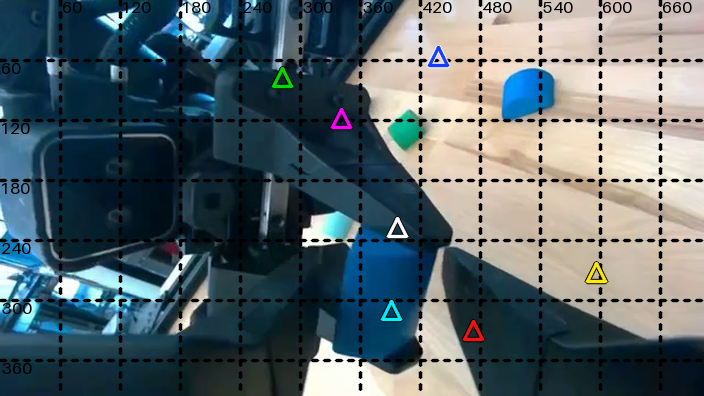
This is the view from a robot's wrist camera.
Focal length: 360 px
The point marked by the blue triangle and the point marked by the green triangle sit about thirty-five centimetres from each other.
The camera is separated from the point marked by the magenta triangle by thirteen centimetres.
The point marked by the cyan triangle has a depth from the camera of nine centimetres.
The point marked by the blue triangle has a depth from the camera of forty-two centimetres.
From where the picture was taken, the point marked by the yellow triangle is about nineteen centimetres away.
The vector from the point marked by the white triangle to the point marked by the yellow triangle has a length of seventeen centimetres.
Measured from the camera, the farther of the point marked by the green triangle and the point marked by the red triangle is the point marked by the green triangle.
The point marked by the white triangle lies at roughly eight centimetres from the camera.
